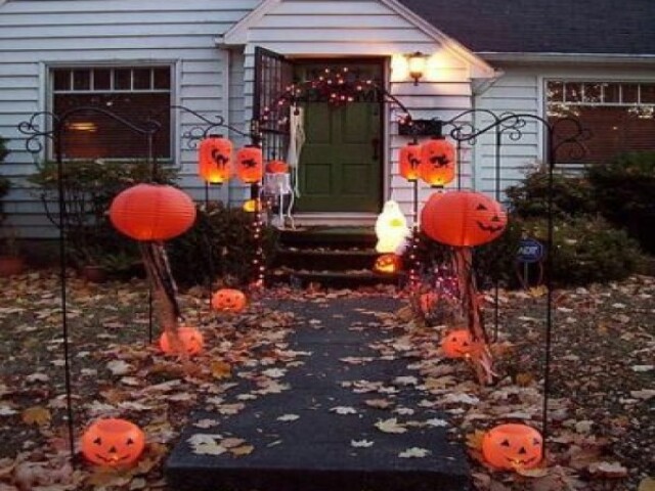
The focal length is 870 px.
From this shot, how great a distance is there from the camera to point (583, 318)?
732cm

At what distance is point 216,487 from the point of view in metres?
3.69

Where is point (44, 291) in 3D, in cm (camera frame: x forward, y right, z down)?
(938, -305, 49)

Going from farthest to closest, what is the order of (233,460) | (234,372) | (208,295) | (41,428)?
(208,295)
(234,372)
(41,428)
(233,460)

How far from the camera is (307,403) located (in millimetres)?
4785

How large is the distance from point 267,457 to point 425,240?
17.4 ft

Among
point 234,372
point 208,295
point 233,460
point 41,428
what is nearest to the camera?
point 233,460

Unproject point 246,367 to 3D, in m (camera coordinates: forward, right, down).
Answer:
(5.67, -0.53, 0.80)

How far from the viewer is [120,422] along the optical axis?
402 centimetres

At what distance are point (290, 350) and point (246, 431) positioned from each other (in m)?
1.95

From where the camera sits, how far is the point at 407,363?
228 inches

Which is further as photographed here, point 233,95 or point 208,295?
point 233,95

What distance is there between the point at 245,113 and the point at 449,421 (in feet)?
24.9

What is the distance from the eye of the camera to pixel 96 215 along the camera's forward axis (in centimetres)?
1047

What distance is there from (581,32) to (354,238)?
5.08 m

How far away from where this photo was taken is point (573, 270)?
9180 millimetres

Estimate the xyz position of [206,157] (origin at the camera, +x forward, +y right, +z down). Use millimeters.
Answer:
(8297, -1156, -844)

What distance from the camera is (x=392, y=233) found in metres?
9.05

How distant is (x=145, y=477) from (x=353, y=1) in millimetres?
7979

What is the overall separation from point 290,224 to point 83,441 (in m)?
6.86

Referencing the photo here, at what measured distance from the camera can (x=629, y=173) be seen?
1121 cm

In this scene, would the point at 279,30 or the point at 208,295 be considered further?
the point at 279,30

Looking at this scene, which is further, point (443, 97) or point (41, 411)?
point (443, 97)
